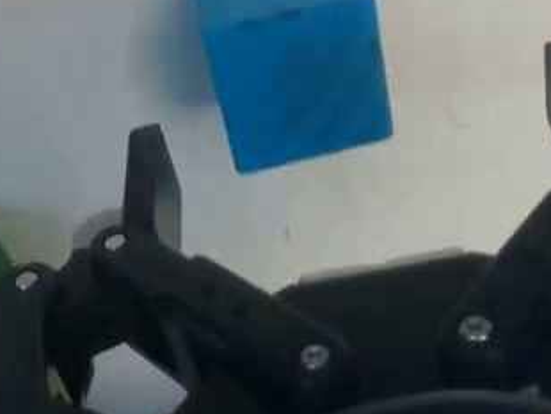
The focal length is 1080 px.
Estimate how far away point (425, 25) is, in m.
0.36
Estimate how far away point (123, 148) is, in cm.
37.4
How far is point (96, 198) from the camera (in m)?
0.39
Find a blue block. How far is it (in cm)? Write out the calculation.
Pixel: (285, 11)
Opposite edges: (209, 70), (377, 29)
Span in the image = √((377 - 209)² + (70 - 29)²) = 173 px
Real span ≈ 4.7 cm
Depth = focal length · real span / span in the image = 1080 · 4.7 / 173 = 29.3 cm
